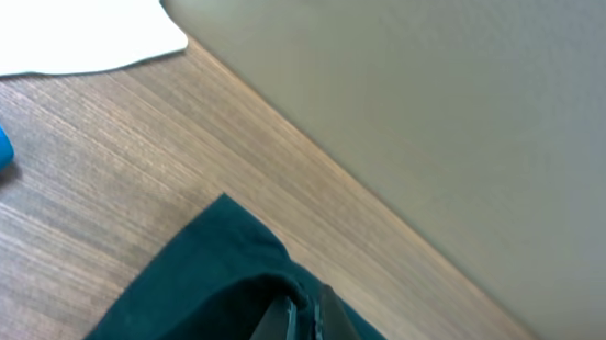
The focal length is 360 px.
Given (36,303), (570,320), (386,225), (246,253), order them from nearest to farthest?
(36,303) → (246,253) → (386,225) → (570,320)

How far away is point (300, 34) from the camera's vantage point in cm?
34.7

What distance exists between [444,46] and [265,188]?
20.7 cm

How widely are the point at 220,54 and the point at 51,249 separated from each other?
0.255 m

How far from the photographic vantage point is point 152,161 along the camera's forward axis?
271mm

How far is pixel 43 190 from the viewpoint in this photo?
21.2 cm

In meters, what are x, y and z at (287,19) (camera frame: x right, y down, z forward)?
(-0.015, -0.143, 0.340)

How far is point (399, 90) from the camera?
1.173 feet

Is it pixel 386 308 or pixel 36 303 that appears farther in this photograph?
pixel 386 308

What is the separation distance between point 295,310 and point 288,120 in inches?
13.80

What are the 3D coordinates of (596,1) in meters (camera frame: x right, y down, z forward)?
(0.222, -0.127, 0.265)

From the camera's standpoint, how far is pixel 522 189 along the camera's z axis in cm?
39.4

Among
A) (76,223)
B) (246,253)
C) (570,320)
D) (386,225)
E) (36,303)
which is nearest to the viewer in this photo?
(36,303)

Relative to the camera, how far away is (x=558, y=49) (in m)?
0.293

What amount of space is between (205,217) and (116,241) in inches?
2.54

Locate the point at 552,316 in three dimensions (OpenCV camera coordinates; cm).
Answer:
(38.3, 22.4, 52.8)

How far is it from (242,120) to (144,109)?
3.91 inches

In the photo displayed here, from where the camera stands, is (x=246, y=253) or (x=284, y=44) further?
(x=284, y=44)

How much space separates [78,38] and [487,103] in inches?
14.01

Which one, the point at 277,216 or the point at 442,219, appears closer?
the point at 277,216

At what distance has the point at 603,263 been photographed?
432 millimetres

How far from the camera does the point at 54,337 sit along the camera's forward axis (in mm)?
180

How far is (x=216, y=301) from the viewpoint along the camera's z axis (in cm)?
23.2
